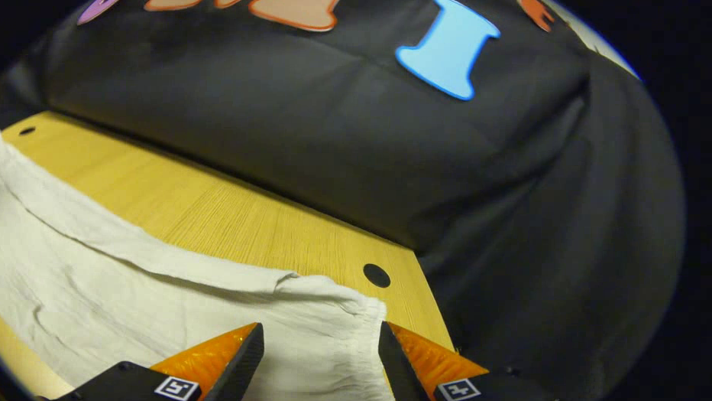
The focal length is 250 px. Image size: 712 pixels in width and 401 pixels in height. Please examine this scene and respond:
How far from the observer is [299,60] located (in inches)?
12.43

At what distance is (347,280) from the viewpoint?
34.0 cm

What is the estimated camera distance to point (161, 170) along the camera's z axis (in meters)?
0.319

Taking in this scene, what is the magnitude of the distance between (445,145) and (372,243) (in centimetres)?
26.6

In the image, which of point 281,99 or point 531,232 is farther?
point 531,232

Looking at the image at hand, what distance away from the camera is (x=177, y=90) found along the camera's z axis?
0.299 meters

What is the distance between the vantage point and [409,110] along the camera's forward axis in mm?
389

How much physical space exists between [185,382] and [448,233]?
605 mm

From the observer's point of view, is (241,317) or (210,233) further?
(210,233)

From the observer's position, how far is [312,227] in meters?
0.422

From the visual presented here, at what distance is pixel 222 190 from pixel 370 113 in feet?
0.943

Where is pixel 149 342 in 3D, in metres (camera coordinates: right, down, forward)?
(-0.152, 0.117, 0.102)

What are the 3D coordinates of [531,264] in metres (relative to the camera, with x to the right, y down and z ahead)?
(0.492, 0.176, 0.527)

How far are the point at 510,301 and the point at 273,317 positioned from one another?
642 mm

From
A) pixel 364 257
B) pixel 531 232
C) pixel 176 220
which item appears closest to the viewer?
pixel 176 220

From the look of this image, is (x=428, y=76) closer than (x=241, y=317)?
No

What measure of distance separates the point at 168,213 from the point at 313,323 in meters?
0.244

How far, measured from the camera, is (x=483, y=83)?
383mm

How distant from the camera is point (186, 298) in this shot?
16.1 cm

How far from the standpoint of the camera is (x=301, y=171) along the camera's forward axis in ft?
1.397

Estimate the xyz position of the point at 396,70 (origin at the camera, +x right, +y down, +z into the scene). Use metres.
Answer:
(0.074, -0.244, 0.348)

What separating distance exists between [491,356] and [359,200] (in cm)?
63.3

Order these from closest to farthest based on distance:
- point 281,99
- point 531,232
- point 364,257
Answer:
point 281,99
point 364,257
point 531,232
